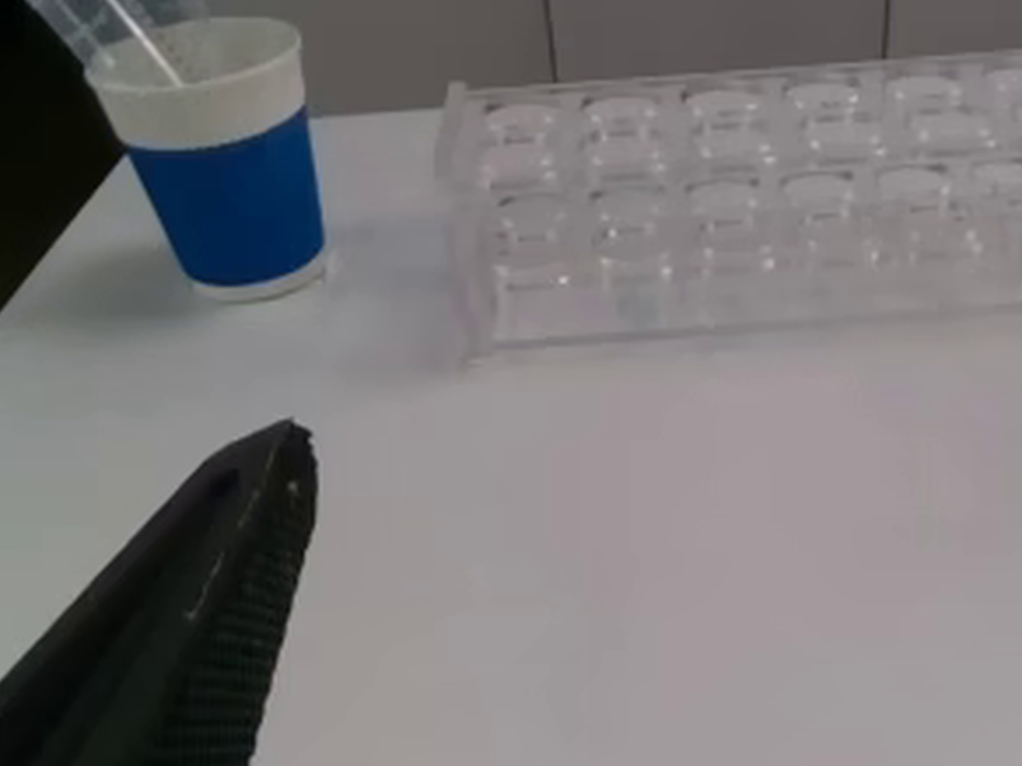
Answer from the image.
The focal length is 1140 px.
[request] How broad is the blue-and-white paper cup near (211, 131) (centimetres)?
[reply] Best guess: 6.2 centimetres.
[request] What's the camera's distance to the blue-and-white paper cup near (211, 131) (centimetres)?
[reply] 40.5 centimetres from the camera.
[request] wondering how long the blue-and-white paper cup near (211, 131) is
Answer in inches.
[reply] That's around 4.2 inches.
